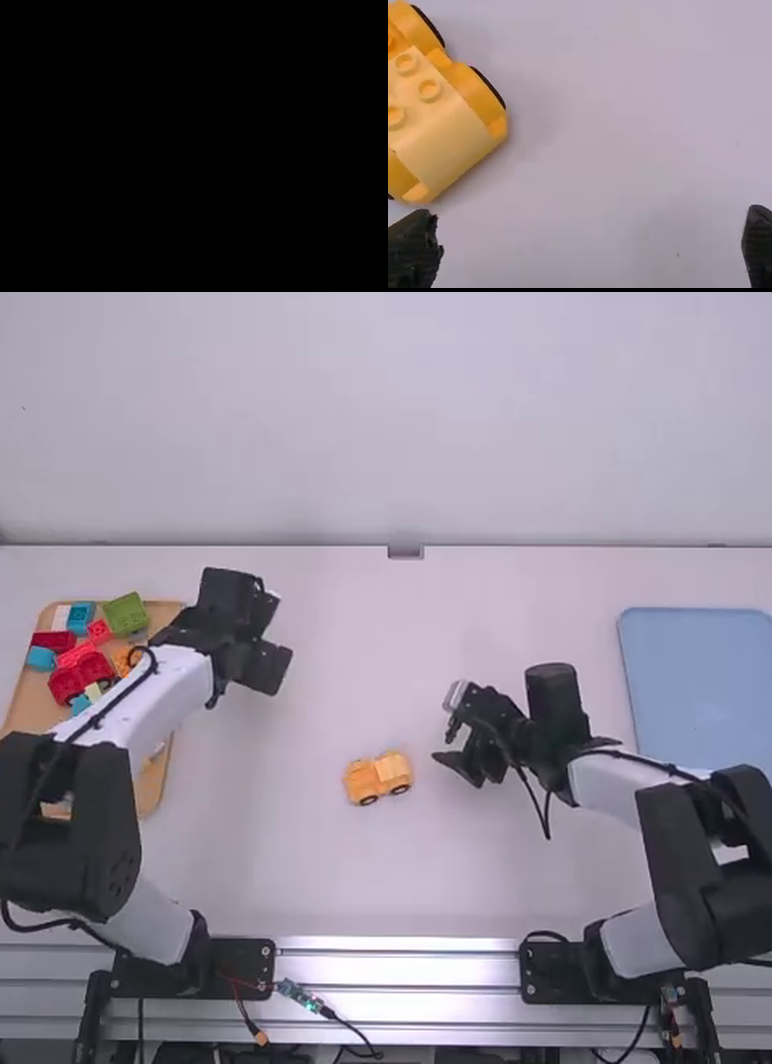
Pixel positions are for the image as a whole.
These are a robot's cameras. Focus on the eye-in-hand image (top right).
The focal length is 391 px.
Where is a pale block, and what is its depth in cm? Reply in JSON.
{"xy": [423, 113], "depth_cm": 14.9}
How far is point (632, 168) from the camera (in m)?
0.18
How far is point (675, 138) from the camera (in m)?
0.19
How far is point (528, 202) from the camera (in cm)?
17.2
